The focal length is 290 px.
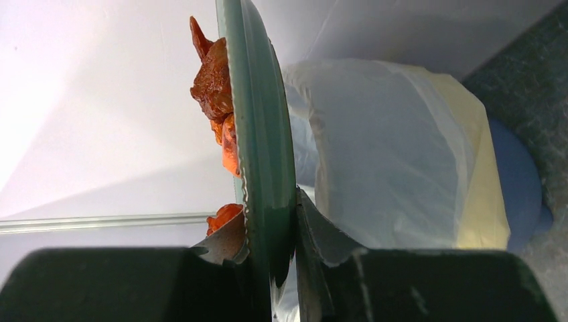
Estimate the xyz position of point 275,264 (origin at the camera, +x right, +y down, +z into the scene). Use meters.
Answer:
(-0.002, 0.034, 0.096)

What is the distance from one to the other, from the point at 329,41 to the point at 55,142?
456mm

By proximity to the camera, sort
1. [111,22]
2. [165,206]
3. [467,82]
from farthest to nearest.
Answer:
[165,206] > [467,82] > [111,22]

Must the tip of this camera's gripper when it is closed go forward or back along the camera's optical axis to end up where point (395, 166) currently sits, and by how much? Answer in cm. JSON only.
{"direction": "forward", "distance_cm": 3.9}

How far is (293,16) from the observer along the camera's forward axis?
28.7cm

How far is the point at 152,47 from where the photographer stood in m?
0.31

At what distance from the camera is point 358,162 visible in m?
0.19

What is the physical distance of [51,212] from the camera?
30.92 inches

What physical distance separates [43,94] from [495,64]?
0.57 metres

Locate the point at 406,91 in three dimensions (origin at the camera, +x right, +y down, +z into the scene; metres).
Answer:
(0.099, -0.055, 0.228)

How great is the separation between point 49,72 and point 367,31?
0.36 meters

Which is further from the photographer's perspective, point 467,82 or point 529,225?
point 467,82

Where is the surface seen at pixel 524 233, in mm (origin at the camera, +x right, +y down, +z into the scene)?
(242, 72, 287)

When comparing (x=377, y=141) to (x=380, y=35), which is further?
(x=380, y=35)

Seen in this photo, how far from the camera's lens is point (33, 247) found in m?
0.82

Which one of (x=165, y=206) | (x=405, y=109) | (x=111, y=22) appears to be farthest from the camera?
(x=165, y=206)

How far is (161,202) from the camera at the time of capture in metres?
0.81

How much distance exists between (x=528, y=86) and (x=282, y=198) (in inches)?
14.58

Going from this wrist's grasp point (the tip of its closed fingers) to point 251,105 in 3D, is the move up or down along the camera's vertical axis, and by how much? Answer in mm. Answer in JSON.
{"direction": "up", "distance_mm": 34}

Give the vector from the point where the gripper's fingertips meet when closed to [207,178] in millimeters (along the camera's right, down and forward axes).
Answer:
(-174, 22, 533)

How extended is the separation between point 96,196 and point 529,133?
2.770 ft

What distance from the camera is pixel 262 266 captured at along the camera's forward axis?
8.7 cm

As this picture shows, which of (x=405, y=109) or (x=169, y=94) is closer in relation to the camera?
(x=405, y=109)

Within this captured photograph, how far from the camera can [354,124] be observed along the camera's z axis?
202 mm

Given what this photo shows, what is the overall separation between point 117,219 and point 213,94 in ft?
2.98

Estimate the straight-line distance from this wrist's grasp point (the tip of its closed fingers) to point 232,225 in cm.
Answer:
5.6

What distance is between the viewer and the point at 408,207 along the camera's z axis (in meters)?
0.18
